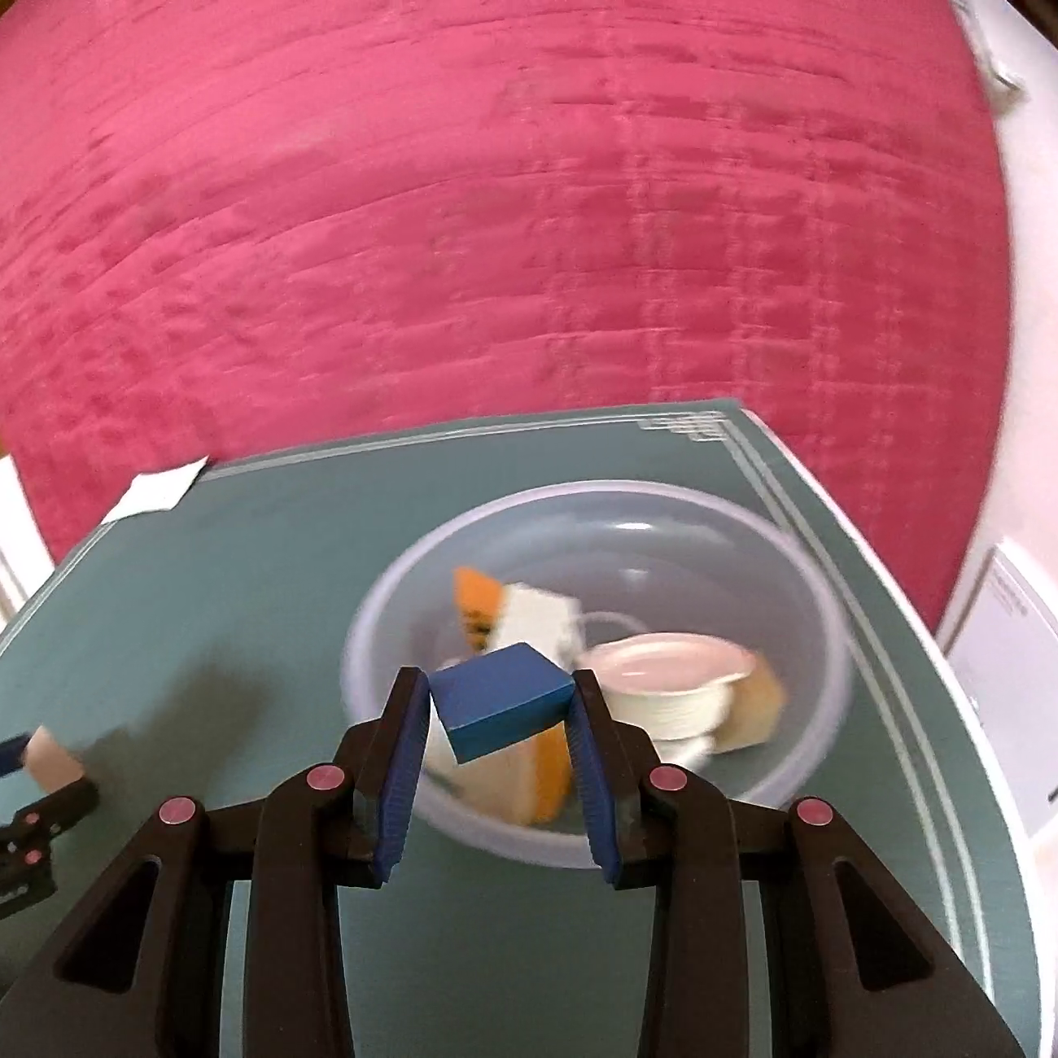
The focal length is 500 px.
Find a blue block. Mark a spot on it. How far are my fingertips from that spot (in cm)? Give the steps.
Where the fingertips would meet: at (498, 689), depth: about 12.9 cm
Blue block: at (493, 699), depth: about 10.7 cm
Ahead = object depth - fingertip depth = 10.7 - 12.9 = -2.2 cm
Right of the fingertips: about -0.1 cm
Down from the fingertips: about -0.4 cm
Straight-line distance = sqrt(ahead^2 + right^2 + down^2) = sqrt((-2.2)^2 + (-0.1)^2 + (-0.4)^2) = 2.2 cm
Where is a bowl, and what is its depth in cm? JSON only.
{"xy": [652, 556], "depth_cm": 28.1}
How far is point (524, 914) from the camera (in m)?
0.141
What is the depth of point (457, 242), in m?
0.430
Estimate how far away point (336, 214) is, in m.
0.415
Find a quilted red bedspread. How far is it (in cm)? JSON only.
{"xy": [240, 225], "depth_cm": 41.9}
